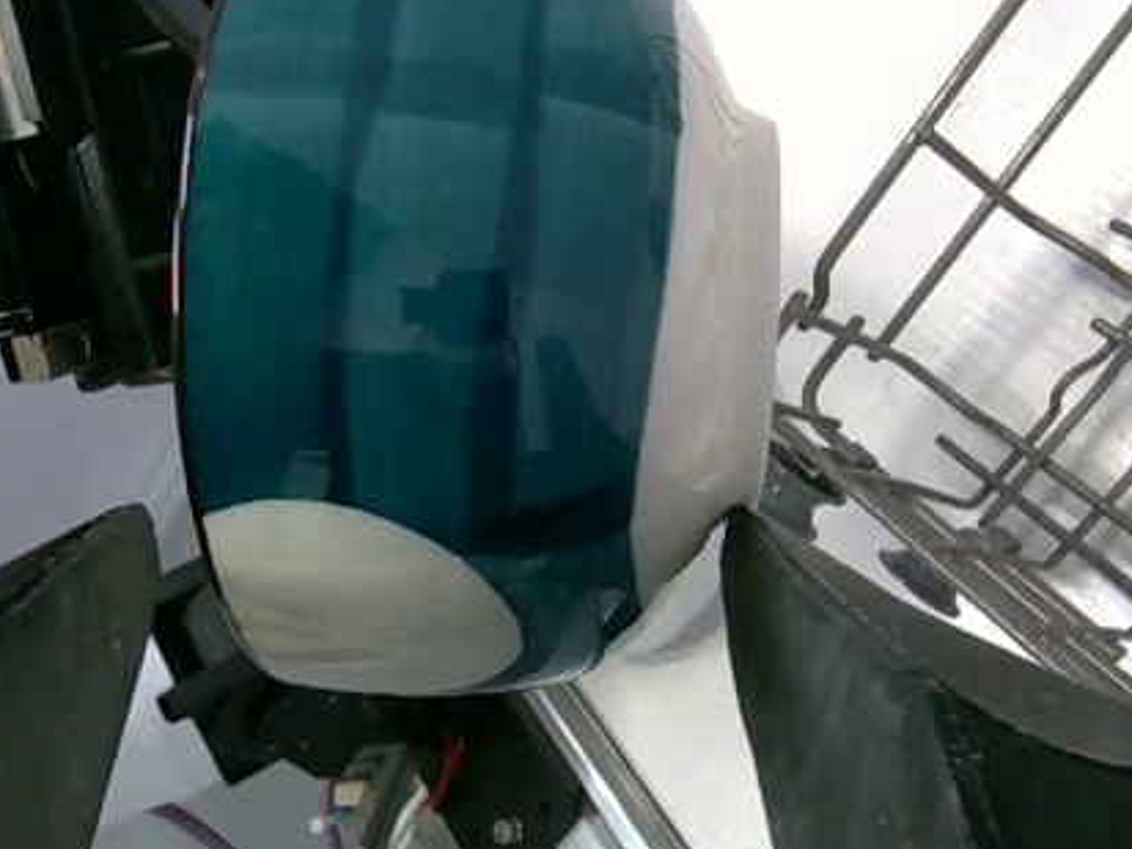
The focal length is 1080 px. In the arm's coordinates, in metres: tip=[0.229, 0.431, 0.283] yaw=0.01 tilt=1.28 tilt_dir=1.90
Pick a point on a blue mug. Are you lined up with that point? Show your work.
Blue mug: pixel (479, 229)
Going straight down, the gripper lands at: (1047, 613)
Gap right in the picture ~ 0.037 m, ignoring height (the point only appears left of the landing spot because of the viewpoint)
Gap up in the picture ~ 0.025 m
Picture right, in the arm's axes = (cos(yaw), sin(yaw)) = (cos(0.01), sin(0.01)) = (1.000, 0.010)
Picture up, in the arm's axes = (-sin(yaw), cos(yaw)) = (-0.010, 1.000)
Move = gap right * picture right + gap up * picture up = 0.037 * (1.000, 0.010) + 0.025 * (-0.010, 1.000) = (0.037, 0.025) m
Goal = tip + move = (0.229, 0.431) + (0.037, 0.025) = (0.266, 0.456) m
Length of the move = sqrt(0.037**2 + 0.025**2) = 0.045 m
Lined up (within 0.02 m)? 0.045 >= 0.02, so no
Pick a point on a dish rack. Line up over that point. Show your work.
Dish rack: pixel (1105, 482)
Going straight down, the gripper lands at: (1047, 613)
Gap right in the picture ~ 0.010 m
Gap up in the picture ~ 0.040 m
Picture right, in the arm's axes = (cos(yaw), sin(yaw)) = (cos(0.01), sin(0.01)) = (1.000, 0.010)
Picture up, in the arm's axes = (-sin(yaw), cos(yaw)) = (-0.010, 1.000)
Move = gap right * picture right + gap up * picture up = 0.010 * (1.000, 0.010) + 0.040 * (-0.010, 1.000) = (0.010, 0.040) m
Goal = tip + move = (0.229, 0.431) + (0.010, 0.040) = (0.239, 0.471) m
Length of the move = sqrt(0.010**2 + 0.040**2) = 0.041 m
Lined up before the move (within 0.02 m)? 0.041 >= 0.02, so no
